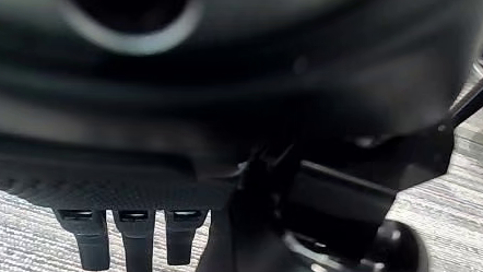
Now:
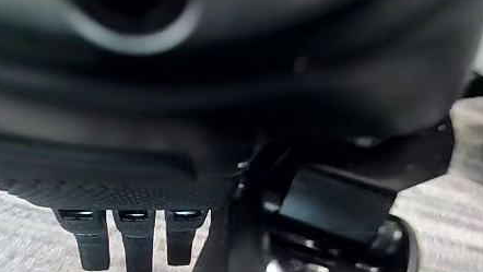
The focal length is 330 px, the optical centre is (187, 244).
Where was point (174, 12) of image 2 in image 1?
on the gripper
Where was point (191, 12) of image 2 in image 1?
on the gripper
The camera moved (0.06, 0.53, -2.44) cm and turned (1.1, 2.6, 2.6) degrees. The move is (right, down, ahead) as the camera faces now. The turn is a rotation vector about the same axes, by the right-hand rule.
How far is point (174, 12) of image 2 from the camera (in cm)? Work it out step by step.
Match in image 1: it moves with the camera, so can't triangulate
Estimated depth ≈ 4.4 cm
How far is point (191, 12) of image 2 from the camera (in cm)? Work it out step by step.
Match in image 1: it moves with the camera, so can't triangulate
Estimated depth ≈ 4.4 cm
